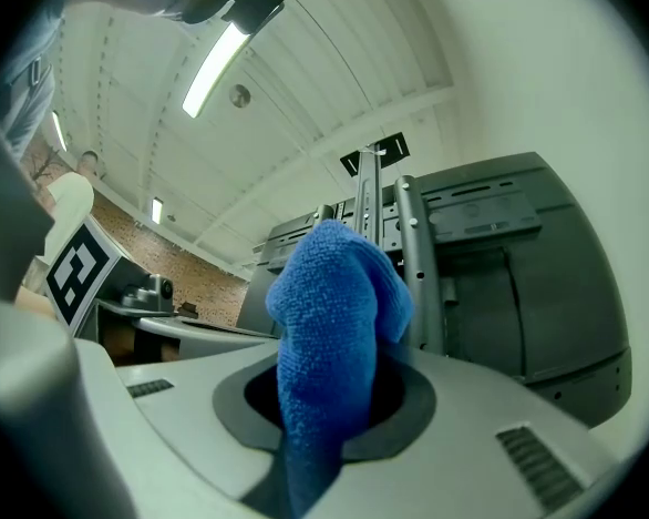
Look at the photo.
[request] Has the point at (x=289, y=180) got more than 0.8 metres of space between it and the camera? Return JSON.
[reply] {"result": true}
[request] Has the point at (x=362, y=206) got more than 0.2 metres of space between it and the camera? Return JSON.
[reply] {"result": true}
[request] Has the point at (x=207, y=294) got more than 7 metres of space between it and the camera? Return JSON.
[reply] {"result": false}
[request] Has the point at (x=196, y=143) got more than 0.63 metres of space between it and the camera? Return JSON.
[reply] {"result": true}
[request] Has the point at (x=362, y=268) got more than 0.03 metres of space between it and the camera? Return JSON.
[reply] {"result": true}
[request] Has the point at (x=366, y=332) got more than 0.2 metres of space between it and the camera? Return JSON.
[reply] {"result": false}
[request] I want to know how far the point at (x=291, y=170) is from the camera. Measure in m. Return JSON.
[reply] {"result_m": 1.81}
